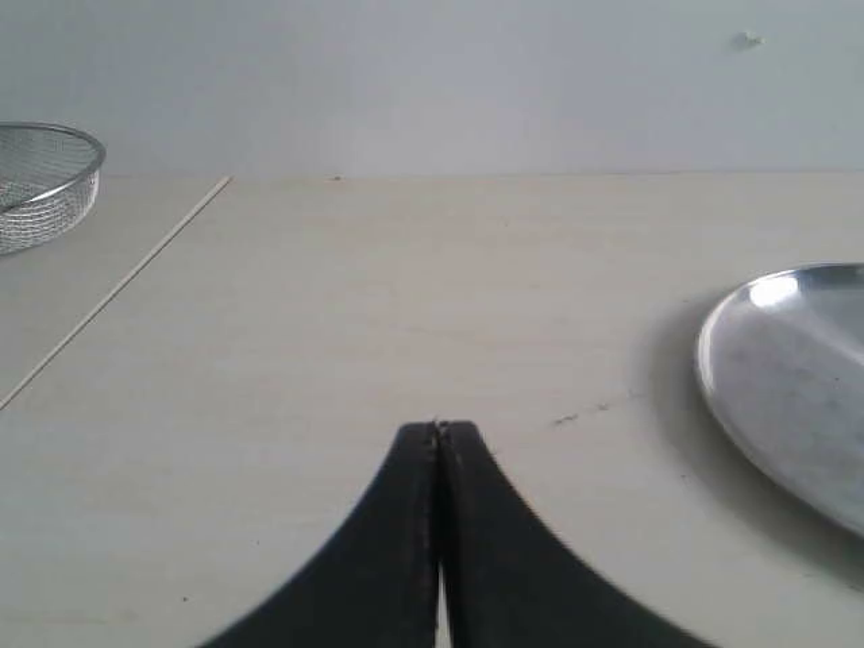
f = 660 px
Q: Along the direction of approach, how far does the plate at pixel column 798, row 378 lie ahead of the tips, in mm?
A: That'd be 252 mm.
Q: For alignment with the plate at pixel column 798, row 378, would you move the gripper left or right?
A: Should be right.
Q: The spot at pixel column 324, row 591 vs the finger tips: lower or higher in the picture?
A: The spot at pixel column 324, row 591 is lower in the picture.
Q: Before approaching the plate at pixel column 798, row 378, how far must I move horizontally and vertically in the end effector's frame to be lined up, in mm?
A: Shift 216 mm to the right and 114 mm down.
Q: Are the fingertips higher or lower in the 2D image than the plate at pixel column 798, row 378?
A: In the 2D image, the fingertips appear lower than the plate at pixel column 798, row 378.
